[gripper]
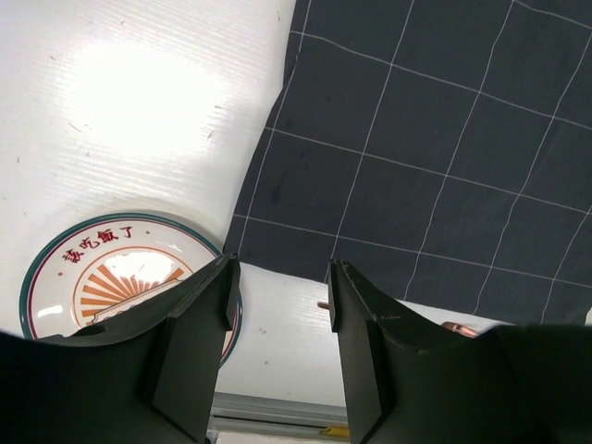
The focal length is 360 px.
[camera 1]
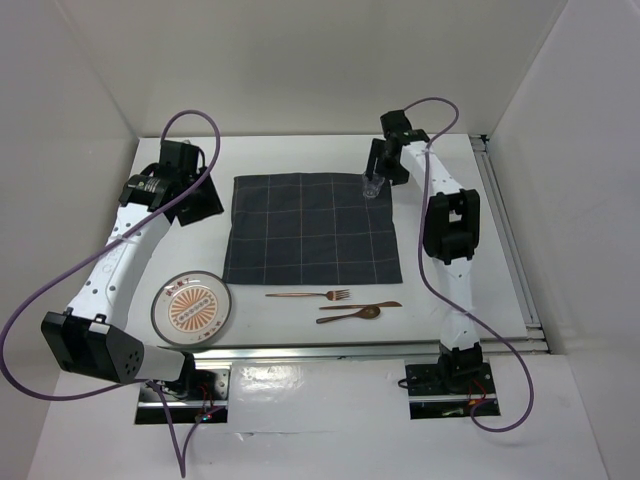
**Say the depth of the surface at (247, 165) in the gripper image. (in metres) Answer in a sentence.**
It's about 0.348 metres away.

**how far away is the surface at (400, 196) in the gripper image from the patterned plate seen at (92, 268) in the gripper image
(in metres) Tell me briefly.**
Roughly 0.313 metres in a straight line.

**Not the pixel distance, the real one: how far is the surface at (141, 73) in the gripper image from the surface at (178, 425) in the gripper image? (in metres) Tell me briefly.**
About 0.308 metres, straight-line.

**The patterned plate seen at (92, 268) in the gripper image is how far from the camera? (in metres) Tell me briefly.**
Roughly 0.344 metres.

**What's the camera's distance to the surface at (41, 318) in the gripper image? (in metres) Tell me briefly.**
0.340 metres, roughly.

